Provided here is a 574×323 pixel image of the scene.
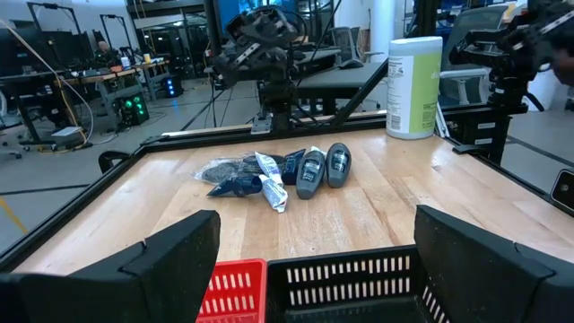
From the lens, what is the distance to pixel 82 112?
4374 millimetres

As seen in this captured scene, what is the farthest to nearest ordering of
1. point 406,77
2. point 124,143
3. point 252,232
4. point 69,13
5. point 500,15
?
point 69,13 → point 124,143 → point 500,15 → point 406,77 → point 252,232

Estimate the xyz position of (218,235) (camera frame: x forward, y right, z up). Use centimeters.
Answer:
(10.1, -2.5, -2.5)

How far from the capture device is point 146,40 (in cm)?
488.0

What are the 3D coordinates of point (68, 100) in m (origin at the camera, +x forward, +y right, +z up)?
(4.075, -3.131, 0.901)

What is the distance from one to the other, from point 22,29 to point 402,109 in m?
4.885

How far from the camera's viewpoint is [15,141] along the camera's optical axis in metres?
4.109

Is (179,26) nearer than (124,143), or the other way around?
(124,143)

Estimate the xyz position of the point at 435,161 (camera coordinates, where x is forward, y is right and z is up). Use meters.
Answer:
(0.541, 0.273, 0.005)

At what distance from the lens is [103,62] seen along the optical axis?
436.8 centimetres

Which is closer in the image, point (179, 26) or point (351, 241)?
point (351, 241)

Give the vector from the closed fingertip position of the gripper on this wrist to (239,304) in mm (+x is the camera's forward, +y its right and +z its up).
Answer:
(167, -57, -115)

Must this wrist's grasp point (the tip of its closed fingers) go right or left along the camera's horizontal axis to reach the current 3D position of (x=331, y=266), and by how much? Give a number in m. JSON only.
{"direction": "right", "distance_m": 0.029}

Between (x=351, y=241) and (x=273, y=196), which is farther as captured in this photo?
(x=273, y=196)

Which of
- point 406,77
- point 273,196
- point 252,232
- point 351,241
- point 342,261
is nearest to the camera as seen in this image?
point 342,261

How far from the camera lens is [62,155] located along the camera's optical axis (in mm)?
3657

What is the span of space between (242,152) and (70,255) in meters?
0.385

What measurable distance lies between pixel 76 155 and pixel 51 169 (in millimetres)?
389

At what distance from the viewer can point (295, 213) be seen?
17.00 inches

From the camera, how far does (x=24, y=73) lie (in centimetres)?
368.6

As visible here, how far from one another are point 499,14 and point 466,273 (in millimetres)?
2080

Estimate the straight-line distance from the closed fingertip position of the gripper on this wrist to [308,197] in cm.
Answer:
35.6

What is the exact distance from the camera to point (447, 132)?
0.658 metres

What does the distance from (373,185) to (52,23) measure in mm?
5329

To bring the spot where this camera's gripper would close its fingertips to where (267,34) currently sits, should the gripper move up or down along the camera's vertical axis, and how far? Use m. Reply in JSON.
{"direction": "up", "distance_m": 0.255}

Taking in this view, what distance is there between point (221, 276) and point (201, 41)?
5.491 meters

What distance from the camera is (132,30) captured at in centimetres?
474.4
